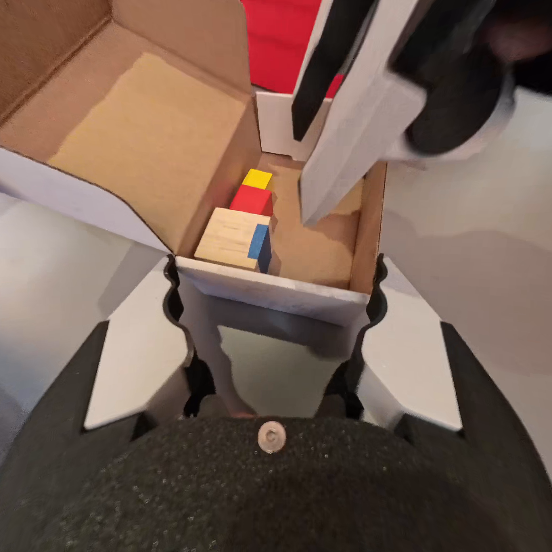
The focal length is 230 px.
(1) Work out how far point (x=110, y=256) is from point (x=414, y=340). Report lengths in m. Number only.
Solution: 0.218
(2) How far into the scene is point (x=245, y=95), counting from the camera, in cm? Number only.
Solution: 17.7
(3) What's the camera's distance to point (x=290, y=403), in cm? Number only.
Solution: 14.2
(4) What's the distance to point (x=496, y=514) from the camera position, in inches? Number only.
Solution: 1.7
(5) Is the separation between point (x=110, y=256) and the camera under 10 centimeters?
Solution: No.
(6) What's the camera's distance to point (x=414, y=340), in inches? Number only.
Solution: 3.0
